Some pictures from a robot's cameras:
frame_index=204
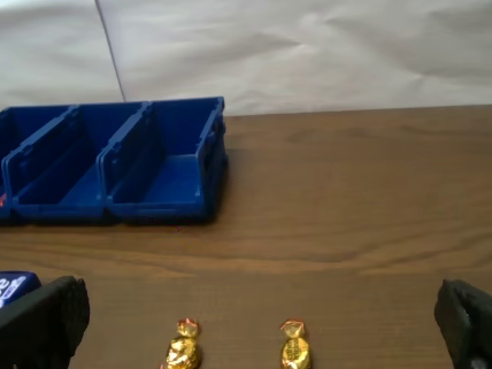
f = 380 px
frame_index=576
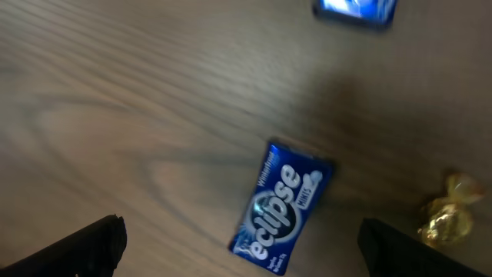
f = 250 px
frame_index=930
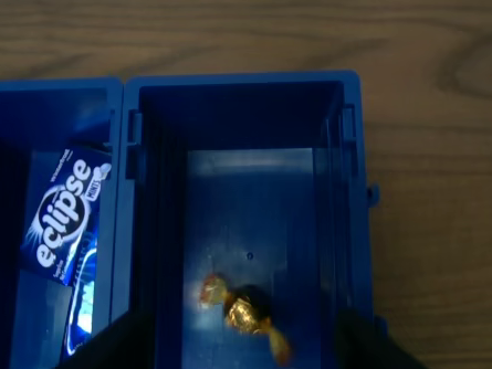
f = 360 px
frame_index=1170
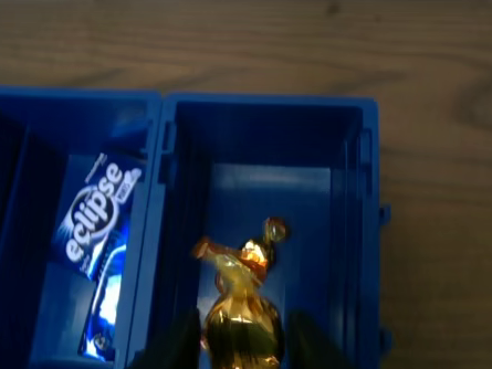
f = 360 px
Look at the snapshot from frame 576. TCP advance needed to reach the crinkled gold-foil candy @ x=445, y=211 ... 3.0 cm
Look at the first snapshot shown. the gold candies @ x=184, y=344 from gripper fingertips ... 19.1 cm
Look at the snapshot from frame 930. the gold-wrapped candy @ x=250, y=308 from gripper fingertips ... 10.9 cm
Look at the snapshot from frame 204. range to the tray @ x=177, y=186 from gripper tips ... 36.6 cm
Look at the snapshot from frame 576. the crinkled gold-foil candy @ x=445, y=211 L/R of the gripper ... Right
